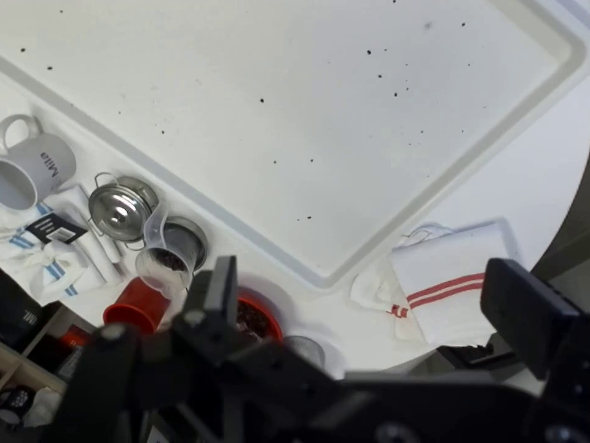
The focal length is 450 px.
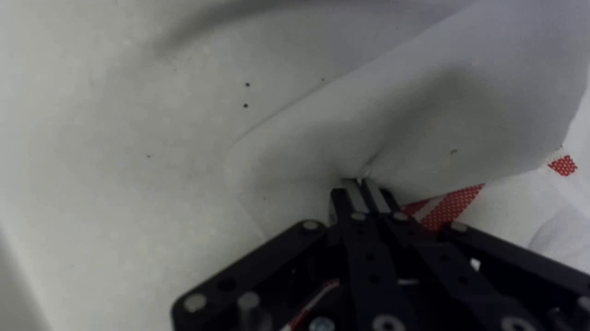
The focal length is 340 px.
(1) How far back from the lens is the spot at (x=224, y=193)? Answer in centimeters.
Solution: 17.2 cm
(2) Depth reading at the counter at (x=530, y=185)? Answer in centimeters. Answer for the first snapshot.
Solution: 57.1 cm
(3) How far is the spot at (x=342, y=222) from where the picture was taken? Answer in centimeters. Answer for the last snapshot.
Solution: 12.8 cm
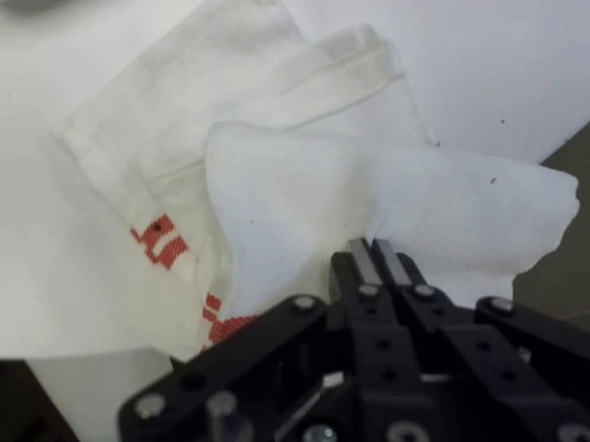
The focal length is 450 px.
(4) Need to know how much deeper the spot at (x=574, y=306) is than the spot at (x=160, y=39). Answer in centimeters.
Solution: 90.3 cm
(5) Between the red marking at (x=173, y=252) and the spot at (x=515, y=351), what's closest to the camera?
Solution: the spot at (x=515, y=351)
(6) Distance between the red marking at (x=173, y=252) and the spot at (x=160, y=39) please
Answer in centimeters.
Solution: 11.1 cm
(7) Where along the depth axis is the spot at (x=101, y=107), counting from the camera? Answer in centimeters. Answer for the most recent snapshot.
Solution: 23.6 cm
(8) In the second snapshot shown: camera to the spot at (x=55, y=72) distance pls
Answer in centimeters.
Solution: 16.2 cm
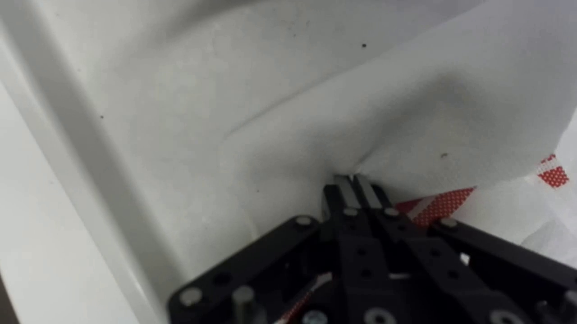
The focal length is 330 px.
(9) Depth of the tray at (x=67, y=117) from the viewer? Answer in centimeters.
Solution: 16.6 cm
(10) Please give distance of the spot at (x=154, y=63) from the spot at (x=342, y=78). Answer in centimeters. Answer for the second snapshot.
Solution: 9.2 cm
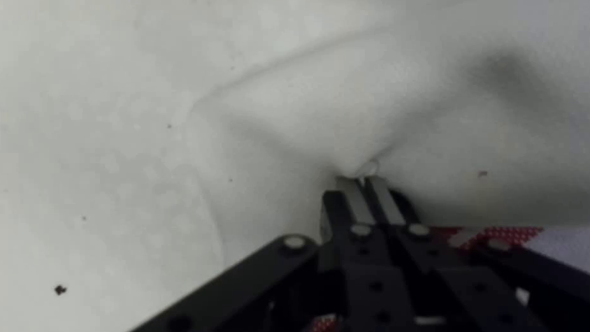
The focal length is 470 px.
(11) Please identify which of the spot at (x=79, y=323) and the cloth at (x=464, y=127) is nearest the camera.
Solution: the cloth at (x=464, y=127)
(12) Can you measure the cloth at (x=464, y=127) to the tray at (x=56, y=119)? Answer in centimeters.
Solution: 15.4 cm
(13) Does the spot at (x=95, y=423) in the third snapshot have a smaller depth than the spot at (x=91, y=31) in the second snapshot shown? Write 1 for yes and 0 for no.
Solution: 0
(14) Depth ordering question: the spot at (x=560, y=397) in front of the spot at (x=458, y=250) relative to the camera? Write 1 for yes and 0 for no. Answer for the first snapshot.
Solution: 1
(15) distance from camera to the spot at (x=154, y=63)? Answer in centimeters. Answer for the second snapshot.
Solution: 16.5 cm
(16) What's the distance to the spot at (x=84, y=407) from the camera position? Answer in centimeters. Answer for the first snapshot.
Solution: 8.3 cm
